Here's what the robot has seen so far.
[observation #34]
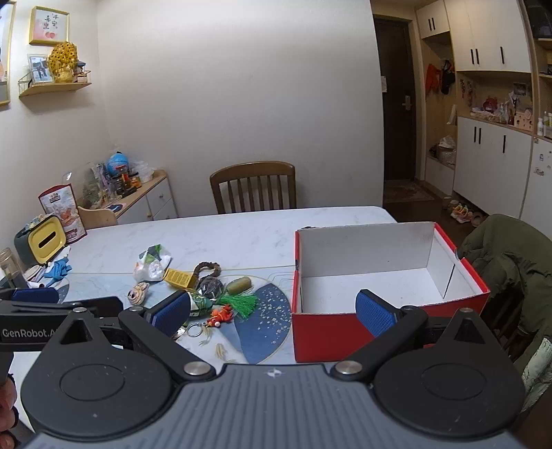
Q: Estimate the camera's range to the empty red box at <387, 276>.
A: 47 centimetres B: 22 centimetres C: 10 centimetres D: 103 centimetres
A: A: 47 centimetres
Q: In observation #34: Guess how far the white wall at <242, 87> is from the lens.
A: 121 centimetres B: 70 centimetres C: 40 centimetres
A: A: 121 centimetres
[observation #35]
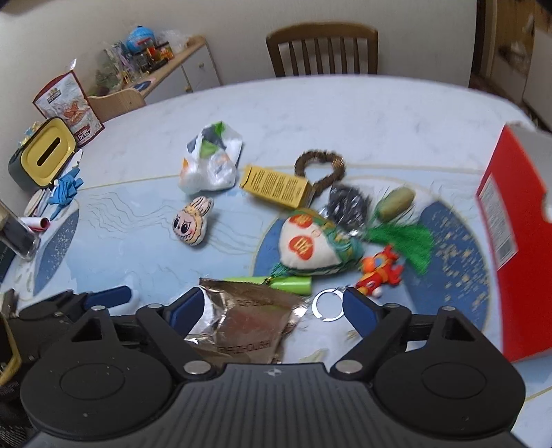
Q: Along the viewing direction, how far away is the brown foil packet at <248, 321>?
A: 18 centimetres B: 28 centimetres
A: A: 18 centimetres
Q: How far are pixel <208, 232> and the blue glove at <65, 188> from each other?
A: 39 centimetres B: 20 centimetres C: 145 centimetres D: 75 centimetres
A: A: 39 centimetres
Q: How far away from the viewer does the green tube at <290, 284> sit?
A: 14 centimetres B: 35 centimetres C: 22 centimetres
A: C: 22 centimetres
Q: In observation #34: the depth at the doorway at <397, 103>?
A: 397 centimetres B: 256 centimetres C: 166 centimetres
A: B: 256 centimetres
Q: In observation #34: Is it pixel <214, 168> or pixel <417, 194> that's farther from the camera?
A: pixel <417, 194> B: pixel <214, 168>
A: A: pixel <417, 194>
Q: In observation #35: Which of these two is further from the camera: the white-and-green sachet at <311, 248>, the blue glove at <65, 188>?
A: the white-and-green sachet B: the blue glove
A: B: the blue glove
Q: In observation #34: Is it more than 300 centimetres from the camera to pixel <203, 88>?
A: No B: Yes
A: A: No
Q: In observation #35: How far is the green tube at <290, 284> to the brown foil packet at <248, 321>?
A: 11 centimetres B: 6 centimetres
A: B: 6 centimetres
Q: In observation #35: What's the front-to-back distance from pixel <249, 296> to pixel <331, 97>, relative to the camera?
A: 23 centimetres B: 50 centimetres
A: A: 23 centimetres
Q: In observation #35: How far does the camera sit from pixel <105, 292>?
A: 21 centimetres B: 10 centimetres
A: A: 21 centimetres
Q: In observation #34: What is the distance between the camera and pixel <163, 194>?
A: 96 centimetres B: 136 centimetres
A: B: 136 centimetres
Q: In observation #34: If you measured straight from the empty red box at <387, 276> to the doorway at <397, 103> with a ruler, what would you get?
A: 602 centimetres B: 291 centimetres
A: B: 291 centimetres
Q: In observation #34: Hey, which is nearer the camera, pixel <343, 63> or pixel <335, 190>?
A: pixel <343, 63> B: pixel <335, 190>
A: A: pixel <343, 63>
